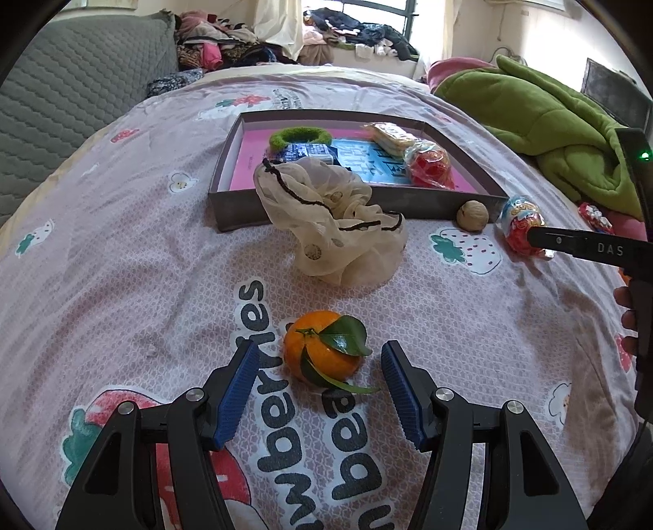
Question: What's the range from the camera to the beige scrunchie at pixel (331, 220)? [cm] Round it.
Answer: 11 cm

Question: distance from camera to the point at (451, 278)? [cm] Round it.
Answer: 16 cm

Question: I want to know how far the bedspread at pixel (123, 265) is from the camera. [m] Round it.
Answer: 0.14 m

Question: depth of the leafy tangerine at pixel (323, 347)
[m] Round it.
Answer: 0.11 m

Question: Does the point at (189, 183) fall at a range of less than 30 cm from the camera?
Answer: yes

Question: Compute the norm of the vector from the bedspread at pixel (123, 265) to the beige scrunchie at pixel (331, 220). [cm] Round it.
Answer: 15 cm

